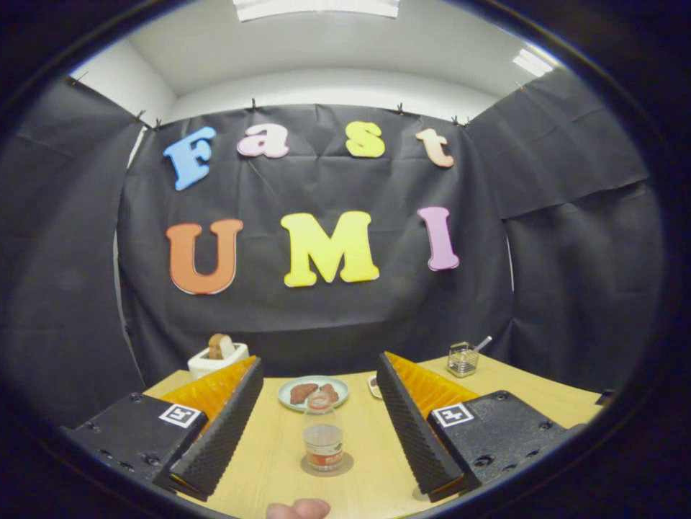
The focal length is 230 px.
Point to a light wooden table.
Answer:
(543, 399)

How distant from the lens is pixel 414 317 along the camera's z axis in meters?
0.834

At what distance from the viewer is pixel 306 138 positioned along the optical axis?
2.923 feet

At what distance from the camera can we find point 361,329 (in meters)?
0.789

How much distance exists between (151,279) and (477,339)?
140.5 cm

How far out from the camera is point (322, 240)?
82.1cm

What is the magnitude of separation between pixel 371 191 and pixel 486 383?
0.889 meters

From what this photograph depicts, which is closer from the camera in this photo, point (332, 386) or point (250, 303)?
point (332, 386)

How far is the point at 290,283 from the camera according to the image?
77.4cm

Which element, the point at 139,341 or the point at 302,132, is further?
the point at 302,132

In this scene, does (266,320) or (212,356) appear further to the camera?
(266,320)

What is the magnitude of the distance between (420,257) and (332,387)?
24.18 inches

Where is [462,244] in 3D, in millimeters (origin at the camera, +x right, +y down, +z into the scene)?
(515, -74, 921)

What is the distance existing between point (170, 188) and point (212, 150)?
10.78 inches

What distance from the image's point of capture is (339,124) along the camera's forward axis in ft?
3.055

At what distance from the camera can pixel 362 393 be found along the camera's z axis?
565 mm

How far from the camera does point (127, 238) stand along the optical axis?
24.23 inches

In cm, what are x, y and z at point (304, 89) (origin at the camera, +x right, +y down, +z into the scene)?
(-20.9, -119.9, 102.2)
